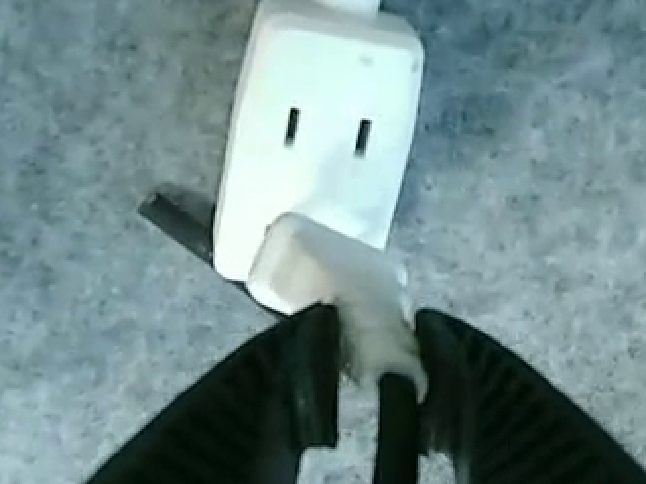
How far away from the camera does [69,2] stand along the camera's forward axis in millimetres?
154

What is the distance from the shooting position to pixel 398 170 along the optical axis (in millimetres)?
160

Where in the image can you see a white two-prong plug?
(320, 268)

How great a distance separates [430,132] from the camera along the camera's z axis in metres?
0.172

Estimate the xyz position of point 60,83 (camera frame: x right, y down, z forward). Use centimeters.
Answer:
(-4.5, -2.8, 16.1)

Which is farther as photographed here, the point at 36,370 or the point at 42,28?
the point at 36,370

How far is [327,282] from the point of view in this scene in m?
0.135

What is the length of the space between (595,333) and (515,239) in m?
0.032

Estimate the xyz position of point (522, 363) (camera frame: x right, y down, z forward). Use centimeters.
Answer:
(2.5, 1.6, 11.3)

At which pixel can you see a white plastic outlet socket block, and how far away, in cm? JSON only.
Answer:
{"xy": [320, 128], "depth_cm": 15.6}

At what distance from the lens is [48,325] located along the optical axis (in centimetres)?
18.4

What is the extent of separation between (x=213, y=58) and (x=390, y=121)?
3.4cm

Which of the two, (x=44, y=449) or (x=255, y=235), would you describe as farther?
(x=44, y=449)

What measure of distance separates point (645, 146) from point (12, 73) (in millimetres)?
120

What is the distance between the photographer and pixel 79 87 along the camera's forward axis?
161 millimetres

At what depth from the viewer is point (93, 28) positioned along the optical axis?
15.6cm

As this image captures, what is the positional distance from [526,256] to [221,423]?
9.9 cm

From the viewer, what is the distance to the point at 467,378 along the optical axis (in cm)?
11.2
